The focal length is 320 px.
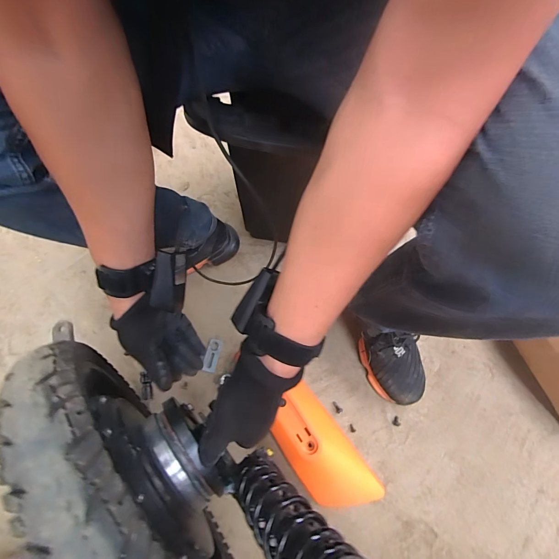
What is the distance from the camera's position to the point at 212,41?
1.005 ft

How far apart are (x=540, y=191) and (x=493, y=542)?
24.39 inches

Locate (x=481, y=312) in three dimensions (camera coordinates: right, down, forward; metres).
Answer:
(0.132, 0.021, 0.207)

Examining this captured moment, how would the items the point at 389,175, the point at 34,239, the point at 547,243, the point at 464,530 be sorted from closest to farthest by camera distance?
the point at 547,243
the point at 389,175
the point at 464,530
the point at 34,239

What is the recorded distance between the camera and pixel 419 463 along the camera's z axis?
54.8 cm

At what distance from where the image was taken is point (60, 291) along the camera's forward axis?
2.173 feet

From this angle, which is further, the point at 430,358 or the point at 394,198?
the point at 430,358

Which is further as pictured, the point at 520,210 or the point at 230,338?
the point at 230,338

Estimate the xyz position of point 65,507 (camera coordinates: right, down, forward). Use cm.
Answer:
(-13.2, 14.1, 19.6)

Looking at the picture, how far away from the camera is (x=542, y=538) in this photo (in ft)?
1.671

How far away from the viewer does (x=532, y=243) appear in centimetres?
16.4

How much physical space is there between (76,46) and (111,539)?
12.65 inches

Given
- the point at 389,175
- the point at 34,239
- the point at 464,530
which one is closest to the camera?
the point at 389,175

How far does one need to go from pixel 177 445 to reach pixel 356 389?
360mm

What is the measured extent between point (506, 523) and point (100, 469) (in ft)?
2.086

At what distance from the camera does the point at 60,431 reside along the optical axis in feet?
0.733

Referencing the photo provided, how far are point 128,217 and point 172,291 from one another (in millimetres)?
89

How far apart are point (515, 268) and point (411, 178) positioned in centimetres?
7.6

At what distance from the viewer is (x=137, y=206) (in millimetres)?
311

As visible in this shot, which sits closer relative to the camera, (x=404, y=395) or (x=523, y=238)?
(x=523, y=238)

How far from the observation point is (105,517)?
0.656 feet

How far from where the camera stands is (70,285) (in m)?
0.667

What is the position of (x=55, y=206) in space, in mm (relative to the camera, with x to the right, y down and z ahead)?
(-236, -77, 334)
